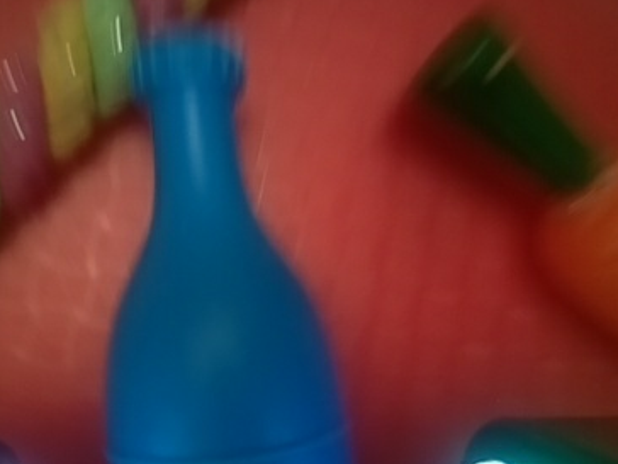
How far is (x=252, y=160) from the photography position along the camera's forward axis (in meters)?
0.097

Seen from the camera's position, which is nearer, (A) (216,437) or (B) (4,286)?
(A) (216,437)

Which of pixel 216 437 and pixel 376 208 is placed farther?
pixel 376 208

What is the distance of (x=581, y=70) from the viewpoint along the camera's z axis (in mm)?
116

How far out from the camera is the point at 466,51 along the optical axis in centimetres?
8.6

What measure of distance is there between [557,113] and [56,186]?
80mm

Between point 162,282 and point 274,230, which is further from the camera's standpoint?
point 274,230

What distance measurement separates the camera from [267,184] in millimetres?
97

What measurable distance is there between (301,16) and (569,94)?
5.4 cm

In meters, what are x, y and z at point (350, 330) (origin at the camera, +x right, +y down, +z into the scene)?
(0.007, 0.017, 0.098)

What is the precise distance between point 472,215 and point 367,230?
20mm

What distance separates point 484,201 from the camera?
0.107 meters

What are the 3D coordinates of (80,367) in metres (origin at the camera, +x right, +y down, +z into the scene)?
(-0.037, 0.022, 0.086)

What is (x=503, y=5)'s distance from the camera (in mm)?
114

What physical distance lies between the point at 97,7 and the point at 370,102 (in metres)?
0.049

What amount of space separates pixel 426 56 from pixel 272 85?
1.18 inches

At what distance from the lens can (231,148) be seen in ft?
0.260

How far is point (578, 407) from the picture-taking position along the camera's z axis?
0.348 ft

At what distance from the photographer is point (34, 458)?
82 millimetres

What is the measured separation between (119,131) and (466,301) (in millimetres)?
68

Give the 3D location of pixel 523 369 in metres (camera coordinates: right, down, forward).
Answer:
(0.039, 0.025, 0.104)
